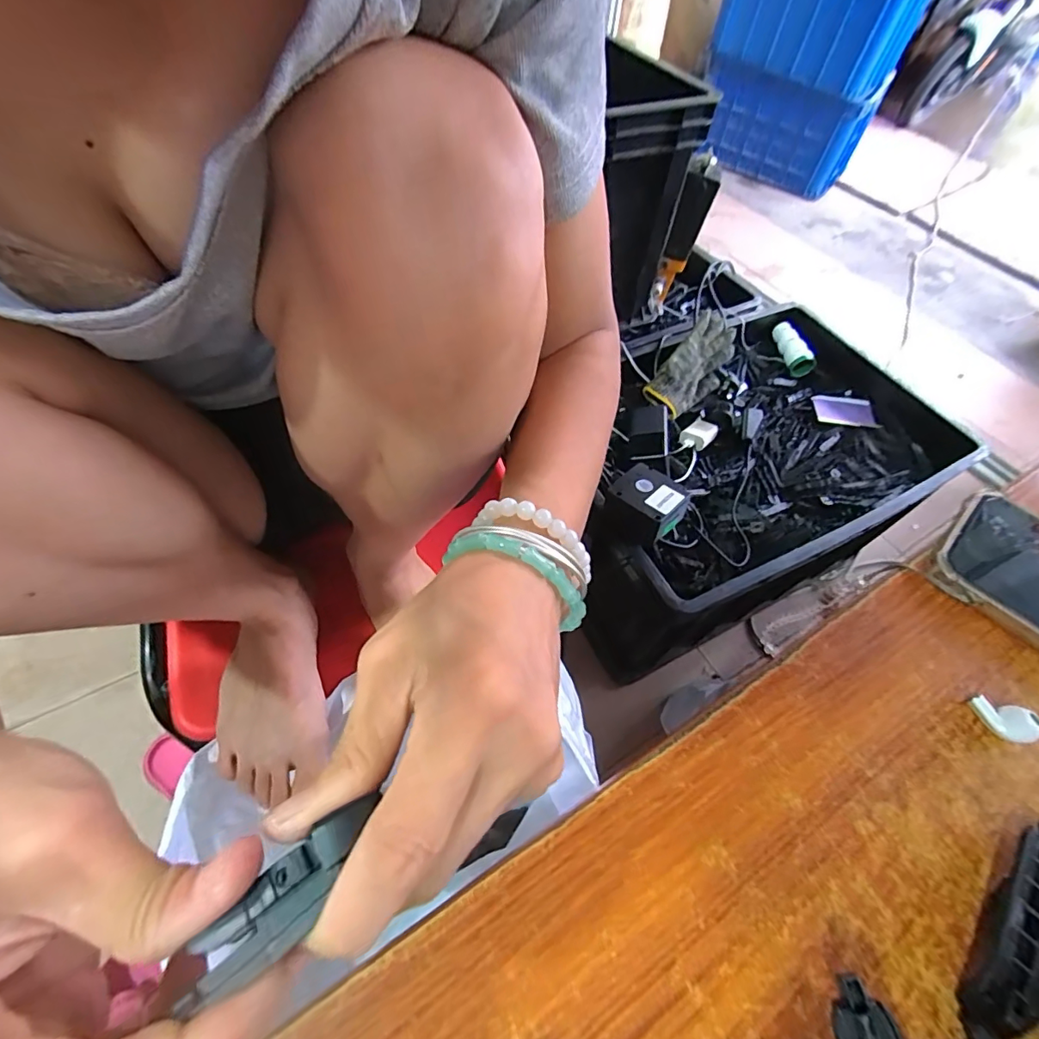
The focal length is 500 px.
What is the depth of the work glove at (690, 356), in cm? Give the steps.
Endpoints: (727, 322), (665, 405)
True span ≈ 16.8 cm
Span in pixels = √((727 - 665)² + (405 - 322)²) = 104 px
Distance = focal length × true span / span in pixels = 500 × 16.8 / 104 = 80.8 cm
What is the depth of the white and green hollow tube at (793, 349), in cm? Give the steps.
Endpoints: (778, 323), (807, 375)
True span ≈ 10.7 cm
Span in pixels = √((807 - 778)² + (375 - 323)²) = 60 px
Distance = focal length × true span / span in pixels = 500 × 10.7 / 60 = 89.2 cm
